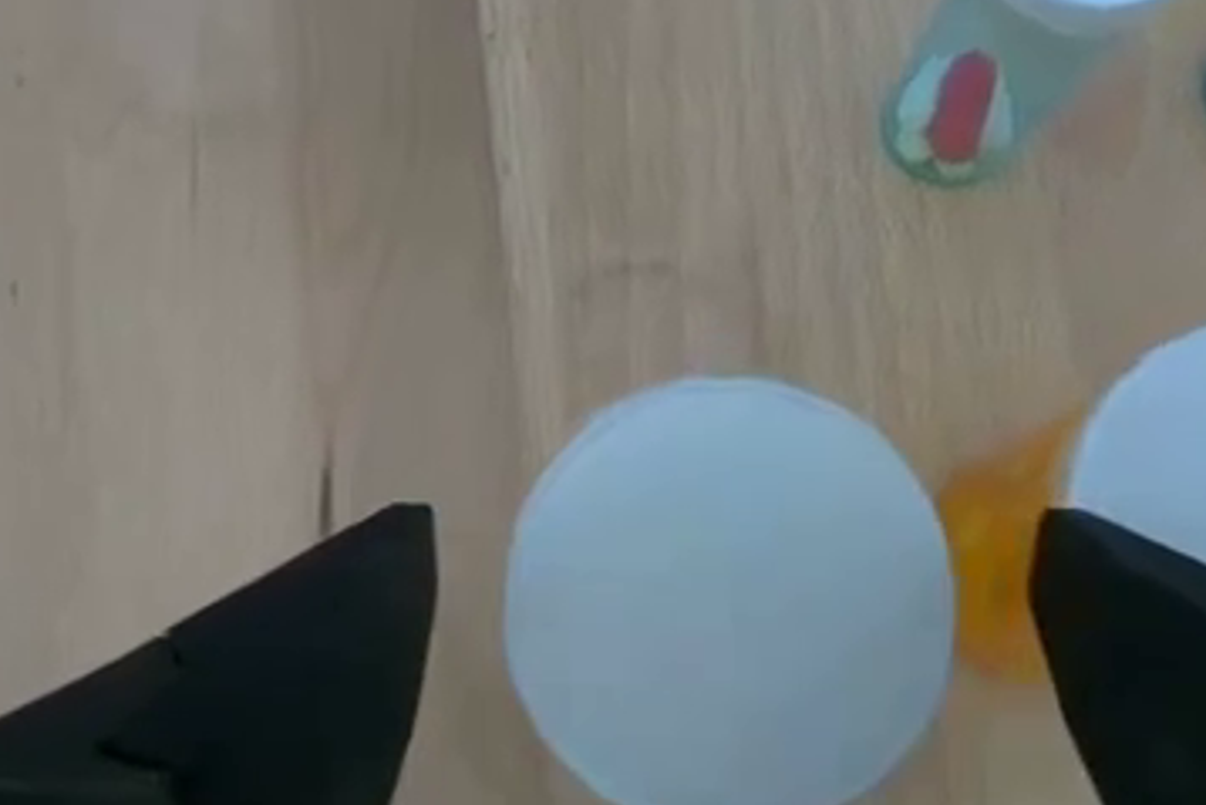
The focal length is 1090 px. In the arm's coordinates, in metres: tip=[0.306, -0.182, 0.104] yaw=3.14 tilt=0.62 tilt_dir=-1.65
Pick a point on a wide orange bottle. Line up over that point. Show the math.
Wide orange bottle: pixel (725, 604)
Going straight down, the gripper lands at: (733, 575)
Error right in the image ≈ -0.001 m
Error up in the image ≈ -0.003 m
Image right, in the arm's axes = (cos(yaw), sin(yaw)) = (cos(3.14), sin(3.14)) = (-1.000, 0.002)
Image up, in the arm's axes = (-sin(yaw), cos(yaw)) = (-0.002, -1.000)
Move = error right · image right + error up · image up = -0.001 · (-1.000, 0.002) + (-0.003) · (-0.002, -1.000) = (0.001, 0.003) m
New position = tip + move = (0.306, -0.182) + (0.001, 0.003) = (0.307, -0.179) m
Length of the move = √(0.001² + 0.003²) = 0.003 m
Lined up before the move (within 0.02 m)? 0.003 < 0.02, so yes
